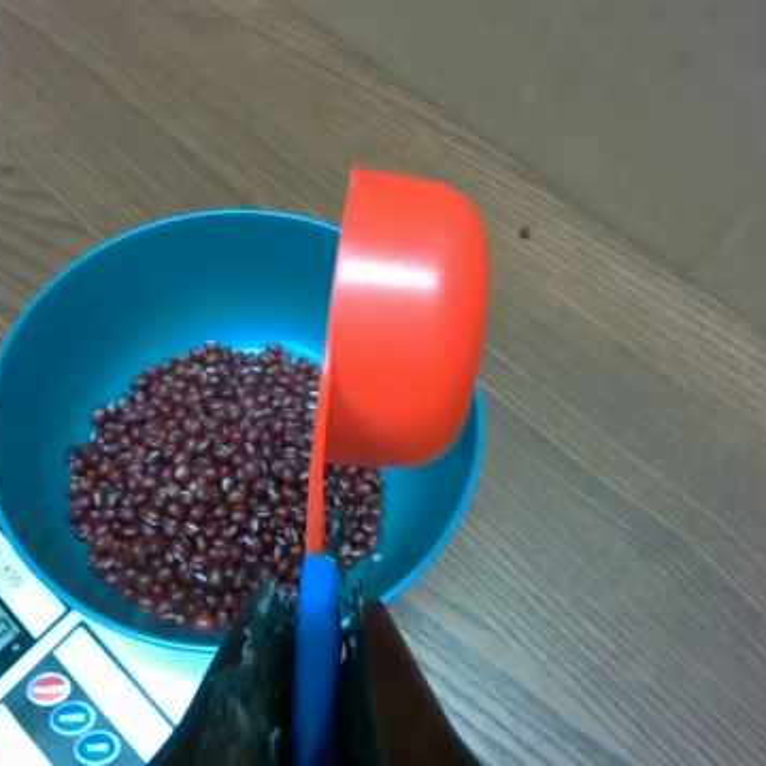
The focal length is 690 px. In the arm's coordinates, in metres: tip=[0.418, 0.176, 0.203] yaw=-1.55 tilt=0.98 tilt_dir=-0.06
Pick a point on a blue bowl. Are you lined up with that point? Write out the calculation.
Blue bowl: pixel (218, 275)
Going straight down, the gripper lands at: (271, 742)
Gap right in the image ≈ -0.037 m
Gap up in the image ≈ 0.173 m
Image right, in the arm's axes = (cos(yaw), sin(yaw)) = (cos(-1.55), sin(-1.55)) = (0.021, -1.000)
Image up, in the arm's axes = (-sin(yaw), cos(yaw)) = (1.000, 0.021)
Move = gap right · image right + gap up · image up = -0.037 · (0.021, -1.000) + 0.173 · (1.000, 0.021) = (0.172, 0.041) m
New position = tip + move = (0.418, 0.176) + (0.172, 0.041) = (0.590, 0.217) m
Distance to move = √(0.172² + 0.041²) = 0.177 m
Lined up (within 0.02 m)? 0.177 ≥ 0.02, so no
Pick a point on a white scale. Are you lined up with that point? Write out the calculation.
White scale: pixel (32, 688)
Going straight down, the gripper lands at: (271, 742)
Gap right in the image ≈ -0.093 m
Gap up in the image ≈ 0.015 m
Image right, in the arm's axes = (cos(yaw), sin(yaw)) = (cos(-1.55), sin(-1.55)) = (0.021, -1.000)
Image up, in the arm's axes = (-sin(yaw), cos(yaw)) = (1.000, 0.021)
Move = gap right · image right + gap up · image up = -0.093 · (0.021, -1.000) + 0.015 · (1.000, 0.021) = (0.013, 0.093) m
New position = tip + move = (0.418, 0.176) + (0.013, 0.093) = (0.431, 0.269) m
Distance to move = √(0.013² + 0.093²) = 0.094 m
Lined up (within 0.02 m)? 0.094 ≥ 0.02, so no
